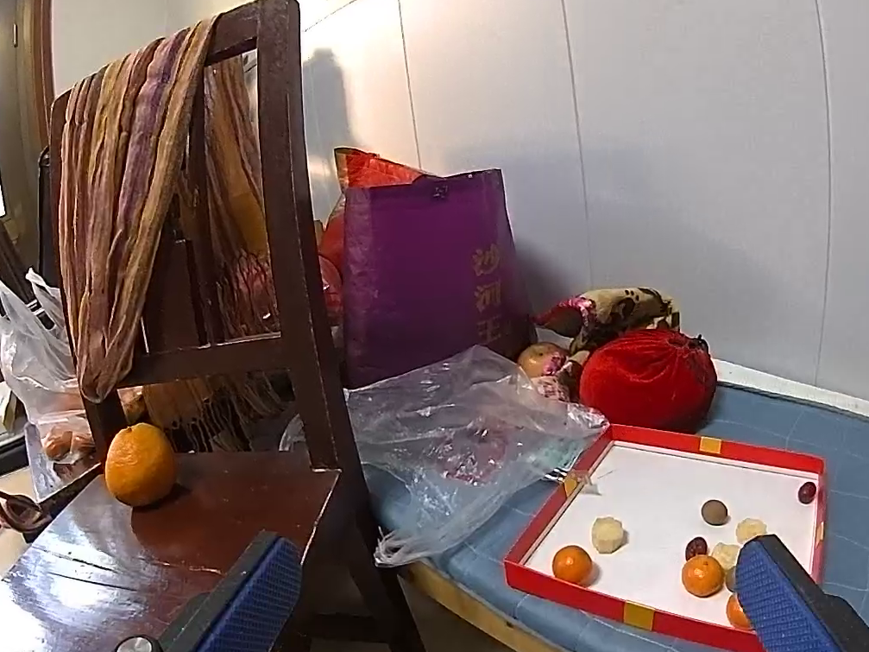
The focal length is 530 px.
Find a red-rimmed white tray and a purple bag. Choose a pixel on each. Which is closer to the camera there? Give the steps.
Red-rimmed white tray: at (647, 477), depth ≈ 55.4 cm
Purple bag: at (431, 271), depth ≈ 62.8 cm
Compare the depths: 55.4 < 62.8
Answer: red-rimmed white tray
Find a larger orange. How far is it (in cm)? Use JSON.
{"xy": [139, 466], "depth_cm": 42.5}
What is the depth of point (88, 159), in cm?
40.3
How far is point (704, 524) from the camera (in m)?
0.472
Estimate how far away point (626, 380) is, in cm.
62.0
